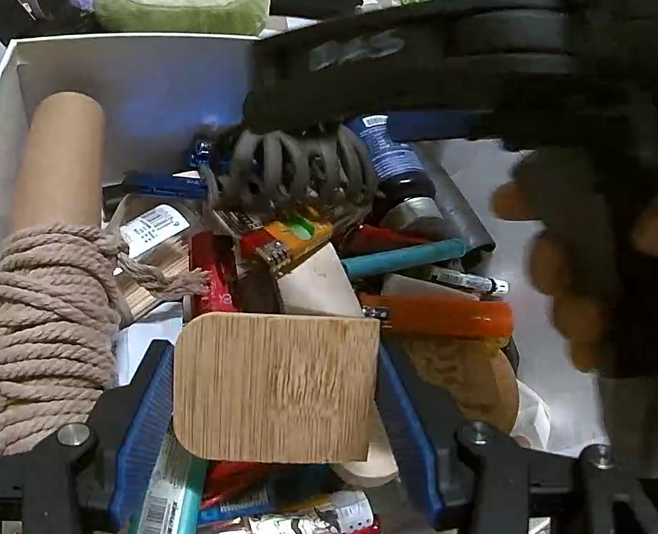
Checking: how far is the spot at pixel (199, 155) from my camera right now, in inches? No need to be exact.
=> Around 10 inches.
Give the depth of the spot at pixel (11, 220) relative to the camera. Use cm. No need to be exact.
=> I'd estimate 15 centimeters.
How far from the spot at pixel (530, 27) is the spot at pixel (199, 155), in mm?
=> Straight line: 219 millimeters.
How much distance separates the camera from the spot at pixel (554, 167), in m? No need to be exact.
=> It's roughly 0.11 meters from the lens.
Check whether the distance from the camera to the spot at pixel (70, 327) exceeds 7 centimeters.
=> Yes
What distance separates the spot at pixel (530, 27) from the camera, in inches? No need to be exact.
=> Looks like 3 inches.
